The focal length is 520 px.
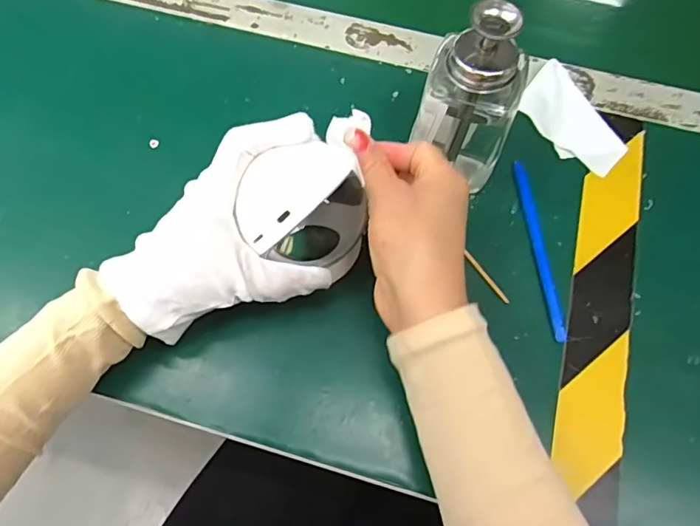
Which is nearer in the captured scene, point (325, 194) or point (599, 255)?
point (325, 194)

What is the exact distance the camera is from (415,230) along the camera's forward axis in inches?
9.98

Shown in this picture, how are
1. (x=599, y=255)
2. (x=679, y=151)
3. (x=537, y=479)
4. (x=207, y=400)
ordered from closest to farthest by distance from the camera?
(x=537, y=479) < (x=207, y=400) < (x=599, y=255) < (x=679, y=151)

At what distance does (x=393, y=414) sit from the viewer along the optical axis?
302 mm

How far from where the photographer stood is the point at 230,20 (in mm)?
437

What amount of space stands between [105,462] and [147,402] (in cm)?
86.5

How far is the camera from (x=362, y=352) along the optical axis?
318mm

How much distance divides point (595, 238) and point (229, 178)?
9.62 inches

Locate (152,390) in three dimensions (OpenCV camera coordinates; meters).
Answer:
(-0.116, 0.075, 0.306)

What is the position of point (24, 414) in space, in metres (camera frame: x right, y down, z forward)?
(-0.163, 0.076, 0.260)

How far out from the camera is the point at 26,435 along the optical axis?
0.860 ft

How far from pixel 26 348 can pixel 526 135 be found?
13.81 inches

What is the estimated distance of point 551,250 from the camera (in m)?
0.348

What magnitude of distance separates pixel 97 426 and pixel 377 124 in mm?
933

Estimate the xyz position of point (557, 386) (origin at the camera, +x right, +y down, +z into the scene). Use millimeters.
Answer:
(124, 73, 310)

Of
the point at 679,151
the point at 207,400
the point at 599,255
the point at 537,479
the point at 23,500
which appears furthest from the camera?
the point at 23,500

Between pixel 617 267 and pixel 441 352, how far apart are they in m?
0.176

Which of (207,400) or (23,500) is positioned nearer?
(207,400)

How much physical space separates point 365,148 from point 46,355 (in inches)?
7.76

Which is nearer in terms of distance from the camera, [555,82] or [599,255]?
[599,255]

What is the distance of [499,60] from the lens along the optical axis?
0.287 metres

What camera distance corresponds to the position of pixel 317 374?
0.312 m

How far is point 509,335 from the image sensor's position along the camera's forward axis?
32.5 cm
